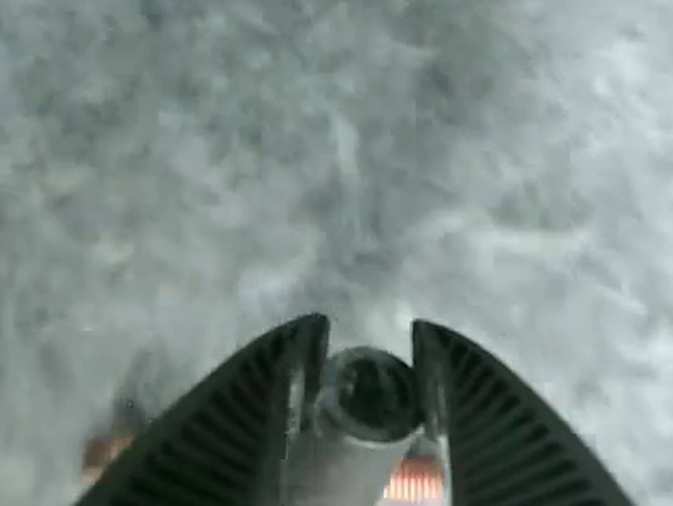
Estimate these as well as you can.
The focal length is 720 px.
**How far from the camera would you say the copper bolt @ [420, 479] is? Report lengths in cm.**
16.0cm.

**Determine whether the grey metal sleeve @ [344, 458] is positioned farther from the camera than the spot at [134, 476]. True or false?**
True.

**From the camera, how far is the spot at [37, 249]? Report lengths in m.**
0.159m.

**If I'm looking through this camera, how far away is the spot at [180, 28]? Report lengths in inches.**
5.8in.

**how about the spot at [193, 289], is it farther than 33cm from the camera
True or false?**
False.

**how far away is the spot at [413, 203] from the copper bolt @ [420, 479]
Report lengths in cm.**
6.0cm.

